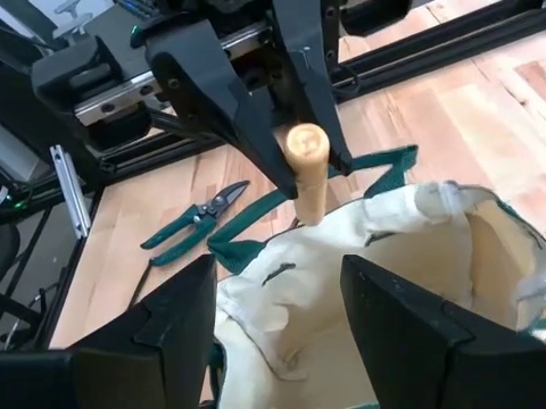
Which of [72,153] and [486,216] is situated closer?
[486,216]

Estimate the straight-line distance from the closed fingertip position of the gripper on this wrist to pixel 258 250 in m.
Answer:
0.13

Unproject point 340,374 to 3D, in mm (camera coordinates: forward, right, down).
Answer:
(306, 55, 141)

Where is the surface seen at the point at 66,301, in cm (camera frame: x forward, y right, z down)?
(49.2, -28.9, 13.6)

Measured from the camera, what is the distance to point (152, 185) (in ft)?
1.94

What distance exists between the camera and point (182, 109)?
164 millimetres

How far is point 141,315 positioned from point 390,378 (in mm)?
53

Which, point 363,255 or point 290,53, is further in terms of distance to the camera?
point 363,255

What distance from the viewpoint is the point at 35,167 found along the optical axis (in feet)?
9.64

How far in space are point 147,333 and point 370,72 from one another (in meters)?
0.56

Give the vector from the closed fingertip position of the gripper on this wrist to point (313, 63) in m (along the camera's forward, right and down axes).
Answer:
(0.029, 0.011, -0.071)

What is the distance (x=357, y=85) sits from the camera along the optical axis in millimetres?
526

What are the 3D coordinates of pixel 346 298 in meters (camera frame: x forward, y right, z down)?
(0.102, 0.020, 0.026)

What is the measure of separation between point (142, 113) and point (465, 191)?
0.18m

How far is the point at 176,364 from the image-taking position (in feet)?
0.21

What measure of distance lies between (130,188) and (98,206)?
66 millimetres

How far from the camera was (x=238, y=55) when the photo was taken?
0.544 feet

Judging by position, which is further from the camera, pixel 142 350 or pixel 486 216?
pixel 486 216

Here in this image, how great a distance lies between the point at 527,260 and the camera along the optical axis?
0.18 metres

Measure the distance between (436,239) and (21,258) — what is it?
259.6 centimetres

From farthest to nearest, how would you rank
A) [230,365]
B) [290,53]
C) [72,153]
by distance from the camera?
1. [72,153]
2. [230,365]
3. [290,53]

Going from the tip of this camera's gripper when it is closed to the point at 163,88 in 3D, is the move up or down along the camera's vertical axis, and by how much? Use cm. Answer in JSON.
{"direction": "up", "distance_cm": 6.8}

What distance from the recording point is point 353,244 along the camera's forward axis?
0.24 metres

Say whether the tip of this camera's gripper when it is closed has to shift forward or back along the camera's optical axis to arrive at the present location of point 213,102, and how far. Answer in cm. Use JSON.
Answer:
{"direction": "forward", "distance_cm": 2.9}

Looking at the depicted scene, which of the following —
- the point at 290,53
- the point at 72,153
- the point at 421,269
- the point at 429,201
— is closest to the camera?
the point at 290,53

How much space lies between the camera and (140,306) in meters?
0.07

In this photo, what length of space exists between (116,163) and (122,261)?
9.37 inches
